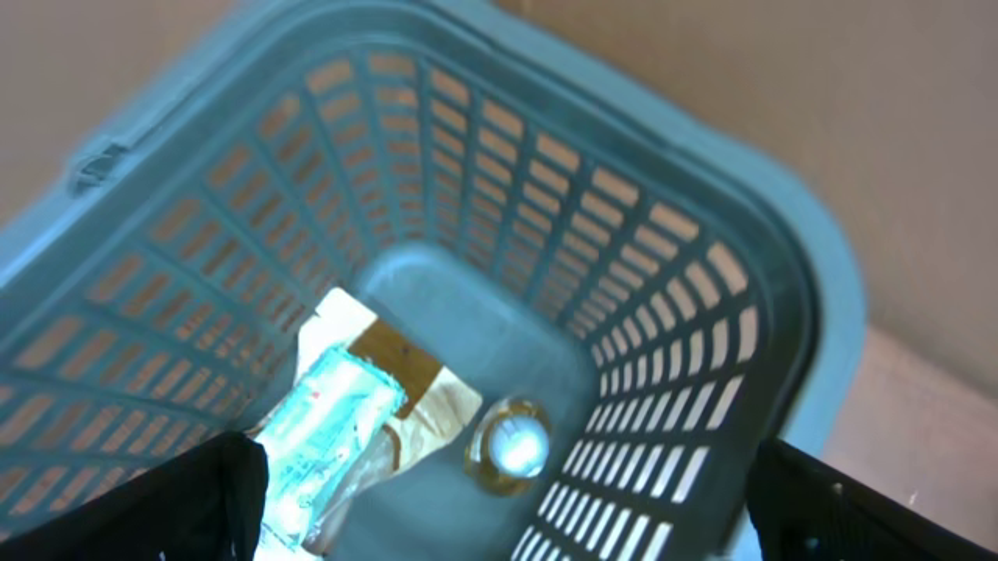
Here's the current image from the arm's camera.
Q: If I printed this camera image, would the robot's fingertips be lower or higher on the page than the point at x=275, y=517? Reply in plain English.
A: In the camera image, the robot's fingertips appear higher than the point at x=275, y=517.
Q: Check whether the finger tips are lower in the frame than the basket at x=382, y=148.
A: Yes.
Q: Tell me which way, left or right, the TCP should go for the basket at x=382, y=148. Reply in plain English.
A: Measured against the claw, the basket at x=382, y=148 lies left.
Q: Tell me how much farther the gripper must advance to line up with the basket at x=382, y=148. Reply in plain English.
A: To be level with the basket at x=382, y=148, the gripper must still advance 0.267 meters.
